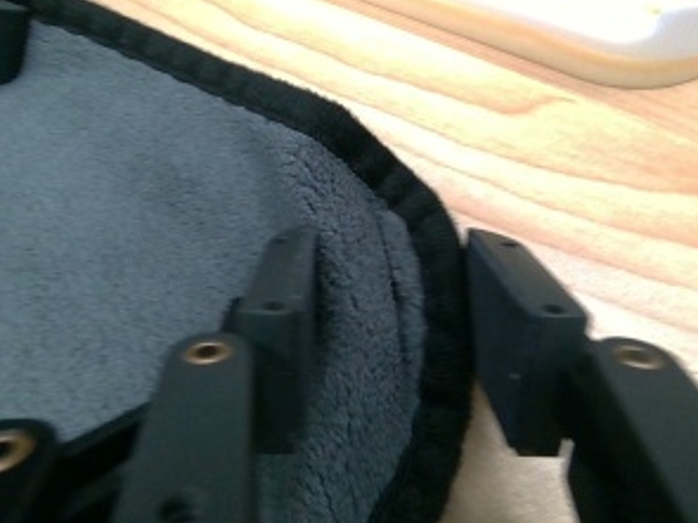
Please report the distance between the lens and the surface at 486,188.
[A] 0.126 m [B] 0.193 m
A
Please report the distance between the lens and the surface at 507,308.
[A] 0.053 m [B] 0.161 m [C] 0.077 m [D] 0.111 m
C
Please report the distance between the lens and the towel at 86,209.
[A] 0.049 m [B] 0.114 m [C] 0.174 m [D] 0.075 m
B
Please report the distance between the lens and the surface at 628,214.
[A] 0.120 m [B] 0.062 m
A
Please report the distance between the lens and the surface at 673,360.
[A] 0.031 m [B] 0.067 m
B
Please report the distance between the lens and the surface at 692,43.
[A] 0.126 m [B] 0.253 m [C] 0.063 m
A
